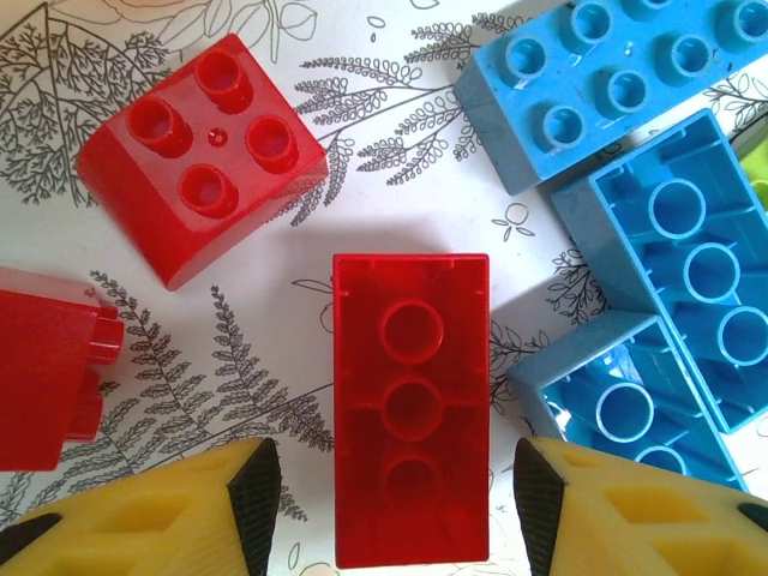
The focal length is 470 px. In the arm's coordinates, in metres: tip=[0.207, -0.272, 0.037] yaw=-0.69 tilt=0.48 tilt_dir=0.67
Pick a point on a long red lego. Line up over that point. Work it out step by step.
Long red lego: pixel (411, 408)
Going straight down, the gripper lands at: (397, 459)
Offset right in the picture: about 0.002 m
Offset up in the picture: about 0.011 m
Picture right, in the arm's axes = (cos(yaw), sin(yaw)) = (cos(-0.69), sin(-0.69)) = (0.771, -0.637)
Picture up, in the arm's axes = (-sin(yaw), cos(yaw)) = (0.637, 0.771)
Move = offset right * picture right + offset up * picture up = 0.002 * (0.771, -0.637) + 0.011 * (0.637, 0.771) = (0.009, 0.007) m
Goal = tip + move = (0.207, -0.272) + (0.009, 0.007) = (0.216, -0.265) m
Distance to move = sqrt(0.009^2 + 0.007^2) = 0.011 m
Lined up before the move (within 0.02 m)? 0.011 < 0.02, so yes
